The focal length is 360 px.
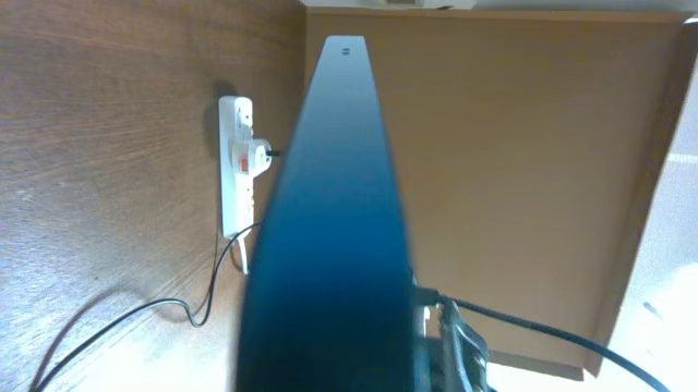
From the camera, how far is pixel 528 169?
0.803m

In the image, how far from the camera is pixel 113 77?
0.988 ft

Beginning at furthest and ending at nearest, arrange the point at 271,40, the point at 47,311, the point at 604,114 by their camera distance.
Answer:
the point at 604,114
the point at 271,40
the point at 47,311

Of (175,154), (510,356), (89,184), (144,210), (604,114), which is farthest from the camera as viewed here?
(510,356)

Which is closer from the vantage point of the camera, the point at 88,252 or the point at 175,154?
the point at 88,252

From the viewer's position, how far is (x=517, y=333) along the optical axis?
35.76 inches

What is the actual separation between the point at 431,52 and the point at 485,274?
55.0cm

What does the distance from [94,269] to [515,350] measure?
0.962m

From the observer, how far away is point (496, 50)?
2.506ft

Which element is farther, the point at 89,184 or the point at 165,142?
the point at 165,142

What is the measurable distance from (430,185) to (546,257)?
32.8cm

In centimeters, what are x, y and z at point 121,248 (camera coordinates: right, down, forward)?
(-21.4, 4.9, 32.9)

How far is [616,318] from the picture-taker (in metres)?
0.816

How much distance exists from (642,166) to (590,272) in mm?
265

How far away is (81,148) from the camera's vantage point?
0.278 m

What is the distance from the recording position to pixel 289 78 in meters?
0.735

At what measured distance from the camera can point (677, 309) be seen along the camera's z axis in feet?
7.863

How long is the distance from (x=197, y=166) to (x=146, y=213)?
10.0cm

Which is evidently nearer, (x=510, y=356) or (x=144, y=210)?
(x=144, y=210)

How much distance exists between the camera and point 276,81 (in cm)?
66.2

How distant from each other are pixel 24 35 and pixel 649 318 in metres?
3.340

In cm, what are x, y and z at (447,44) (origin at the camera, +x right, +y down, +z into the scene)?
(21.5, -33.7, 77.8)

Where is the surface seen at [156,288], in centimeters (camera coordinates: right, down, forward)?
(-21.1, 10.0, 38.4)
